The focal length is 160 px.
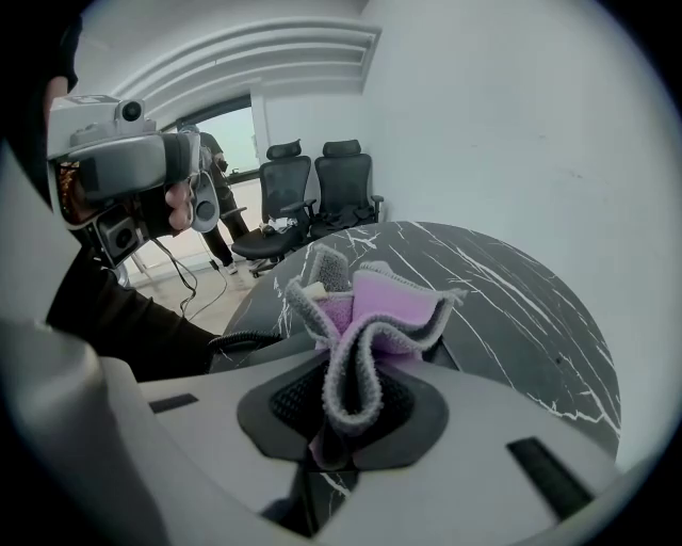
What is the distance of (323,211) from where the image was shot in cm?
144.4

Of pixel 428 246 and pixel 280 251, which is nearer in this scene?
pixel 428 246

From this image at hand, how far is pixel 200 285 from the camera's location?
1511 millimetres

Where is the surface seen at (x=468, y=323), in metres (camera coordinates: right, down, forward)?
(0.187, 0.078, 0.204)

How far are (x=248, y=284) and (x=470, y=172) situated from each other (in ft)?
6.012

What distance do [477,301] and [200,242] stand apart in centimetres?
252.4

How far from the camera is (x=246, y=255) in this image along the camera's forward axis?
1.059m

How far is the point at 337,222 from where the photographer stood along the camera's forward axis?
1.238 meters

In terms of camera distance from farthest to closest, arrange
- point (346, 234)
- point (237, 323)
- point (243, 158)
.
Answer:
1. point (243, 158)
2. point (346, 234)
3. point (237, 323)

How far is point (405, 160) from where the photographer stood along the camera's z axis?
0.885 m

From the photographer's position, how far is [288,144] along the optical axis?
112.3 cm

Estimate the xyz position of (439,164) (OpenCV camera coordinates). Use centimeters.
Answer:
(46.7, -52.9, 64.3)

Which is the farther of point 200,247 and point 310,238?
point 200,247

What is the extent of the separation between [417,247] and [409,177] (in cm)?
78.0

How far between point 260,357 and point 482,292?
1.205 feet

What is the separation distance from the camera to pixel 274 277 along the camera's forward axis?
12.78 inches

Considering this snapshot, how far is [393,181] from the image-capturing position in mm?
1089
